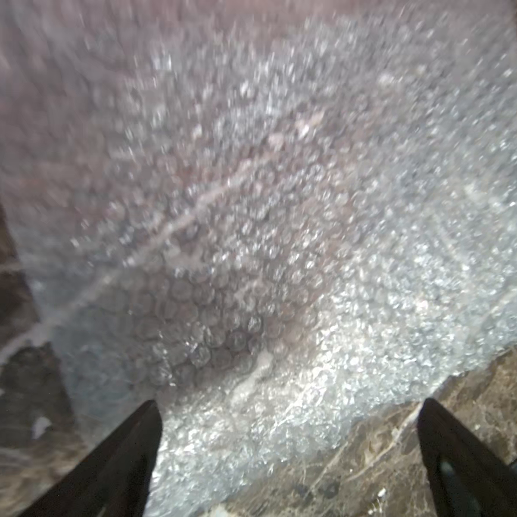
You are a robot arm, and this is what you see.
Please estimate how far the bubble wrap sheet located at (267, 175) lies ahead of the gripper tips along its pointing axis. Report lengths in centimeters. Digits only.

9.4

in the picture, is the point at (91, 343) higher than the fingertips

yes

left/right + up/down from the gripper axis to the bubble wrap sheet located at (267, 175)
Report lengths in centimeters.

1.1 to the left, 5.1 up

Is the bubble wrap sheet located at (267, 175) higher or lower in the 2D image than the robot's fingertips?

higher

